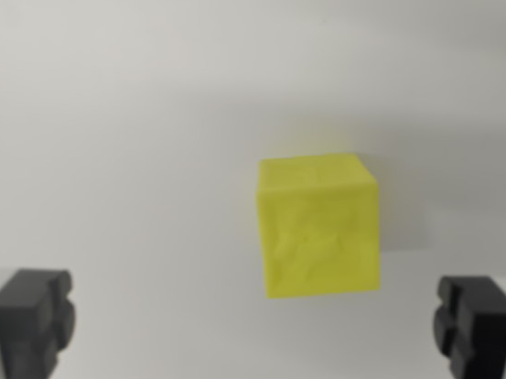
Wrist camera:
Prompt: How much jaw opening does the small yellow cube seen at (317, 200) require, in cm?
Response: 5.4 cm

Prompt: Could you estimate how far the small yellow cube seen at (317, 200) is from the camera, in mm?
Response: 209 mm

